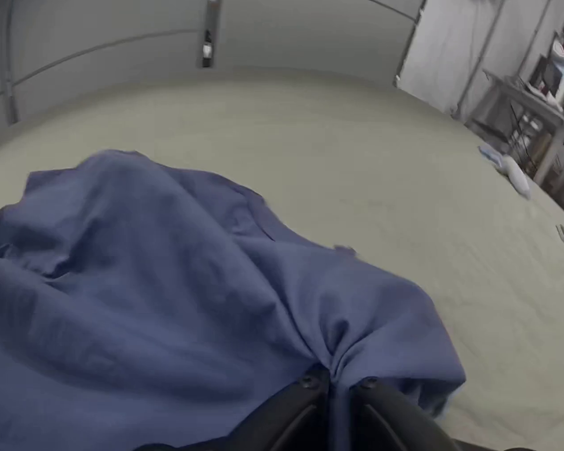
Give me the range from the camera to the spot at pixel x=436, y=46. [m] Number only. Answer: 1.594
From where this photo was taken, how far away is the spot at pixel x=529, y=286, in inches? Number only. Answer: 7.1
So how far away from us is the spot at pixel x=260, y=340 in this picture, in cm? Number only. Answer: 12.3
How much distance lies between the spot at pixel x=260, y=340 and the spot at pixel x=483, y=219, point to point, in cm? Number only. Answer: 30.7
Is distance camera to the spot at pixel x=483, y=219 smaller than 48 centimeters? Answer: yes
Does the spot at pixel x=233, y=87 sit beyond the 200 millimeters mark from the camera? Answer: yes
